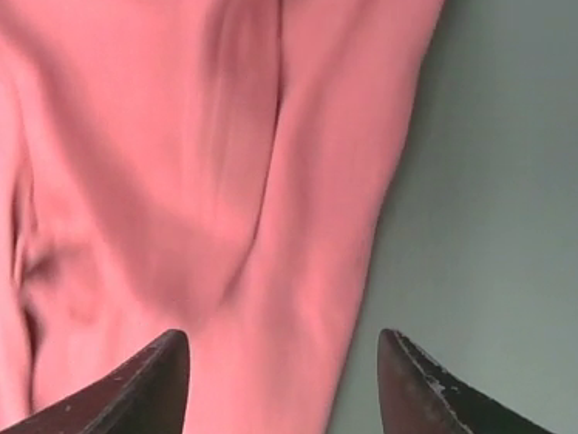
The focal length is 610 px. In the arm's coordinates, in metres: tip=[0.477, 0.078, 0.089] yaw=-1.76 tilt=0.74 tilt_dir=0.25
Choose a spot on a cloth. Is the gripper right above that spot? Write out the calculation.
Cloth: pixel (133, 90)
Spot straight below the gripper: (353, 277)
Offset right in the picture ~ -0.080 m
Offset up in the picture ~ 0.063 m
Picture right, in the arm's axes = (cos(yaw), sin(yaw)) = (cos(-1.76), sin(-1.76)) = (-0.188, -0.982)
Picture up, in the arm's axes = (-sin(yaw), cos(yaw)) = (0.982, -0.188)
Move = offset right * picture right + offset up * picture up = -0.080 * (-0.188, -0.982) + 0.063 * (0.982, -0.188) = (0.077, 0.067) m
Goal = tip + move = (0.477, 0.078) + (0.077, 0.067) = (0.554, 0.145) m
Distance to move = sqrt(0.077**2 + 0.067**2) = 0.102 m
Lined up (within 0.02 m)? 0.102 >= 0.02, so no
